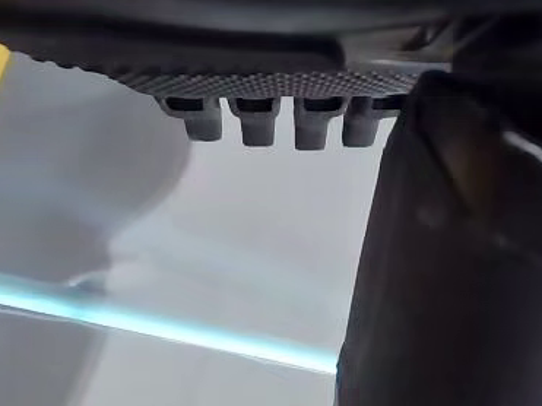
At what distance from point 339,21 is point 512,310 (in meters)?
0.039

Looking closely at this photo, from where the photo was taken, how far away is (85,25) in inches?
2.11

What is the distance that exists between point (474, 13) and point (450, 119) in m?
0.013

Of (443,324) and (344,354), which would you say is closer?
(443,324)

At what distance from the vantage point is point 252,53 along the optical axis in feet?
0.188

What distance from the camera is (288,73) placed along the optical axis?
7.2cm

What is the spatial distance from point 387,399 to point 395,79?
5.1cm

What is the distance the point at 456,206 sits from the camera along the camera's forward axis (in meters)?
0.054

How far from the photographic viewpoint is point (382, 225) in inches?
2.66

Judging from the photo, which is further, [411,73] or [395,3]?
[411,73]

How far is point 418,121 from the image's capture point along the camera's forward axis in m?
0.060

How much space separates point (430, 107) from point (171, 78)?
46mm

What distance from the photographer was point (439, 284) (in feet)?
0.187

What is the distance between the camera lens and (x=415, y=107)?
0.202 ft

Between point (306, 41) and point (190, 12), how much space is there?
0.047ft

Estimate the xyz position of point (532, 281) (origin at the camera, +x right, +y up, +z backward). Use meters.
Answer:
(0.030, -0.009, -0.049)

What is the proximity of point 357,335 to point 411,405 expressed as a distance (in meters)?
0.014

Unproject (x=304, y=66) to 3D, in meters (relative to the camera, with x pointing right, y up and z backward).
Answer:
(0.005, 0.020, -0.062)

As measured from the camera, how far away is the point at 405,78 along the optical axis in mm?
73

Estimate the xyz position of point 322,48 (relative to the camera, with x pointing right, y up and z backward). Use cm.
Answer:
(0.7, 2.0, -5.5)

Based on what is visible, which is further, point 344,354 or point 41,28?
point 344,354
